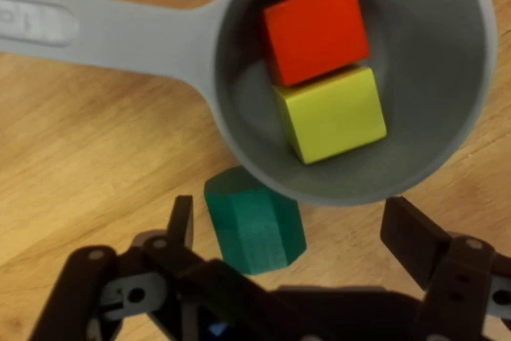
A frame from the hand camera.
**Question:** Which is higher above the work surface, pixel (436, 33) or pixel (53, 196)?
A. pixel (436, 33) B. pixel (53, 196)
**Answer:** A.

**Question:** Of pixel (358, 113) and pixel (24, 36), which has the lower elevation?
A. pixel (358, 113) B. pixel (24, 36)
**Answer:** A.

